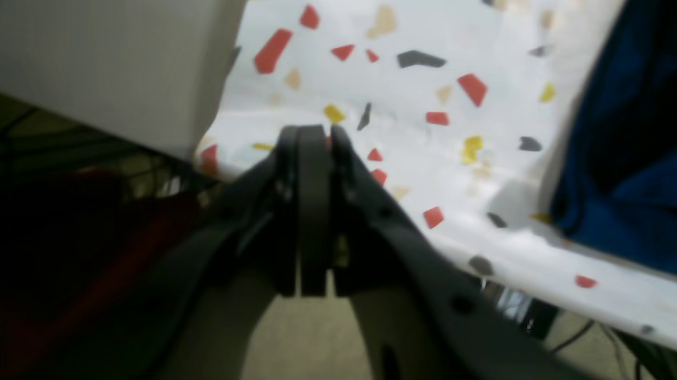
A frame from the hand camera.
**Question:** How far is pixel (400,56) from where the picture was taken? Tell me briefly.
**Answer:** Approximately 17.1 cm.

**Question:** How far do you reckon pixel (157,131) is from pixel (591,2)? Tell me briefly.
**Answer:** I get 19.9 cm.

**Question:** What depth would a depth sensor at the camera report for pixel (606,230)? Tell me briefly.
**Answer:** I'd say 16.6 cm.

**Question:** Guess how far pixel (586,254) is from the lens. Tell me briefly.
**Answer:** The depth is 17.0 cm.

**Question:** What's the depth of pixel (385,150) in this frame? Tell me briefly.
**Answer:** Its depth is about 17.6 cm.

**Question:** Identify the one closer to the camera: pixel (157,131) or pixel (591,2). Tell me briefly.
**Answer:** That's pixel (591,2).

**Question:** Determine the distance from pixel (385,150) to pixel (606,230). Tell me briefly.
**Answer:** About 9.2 cm.

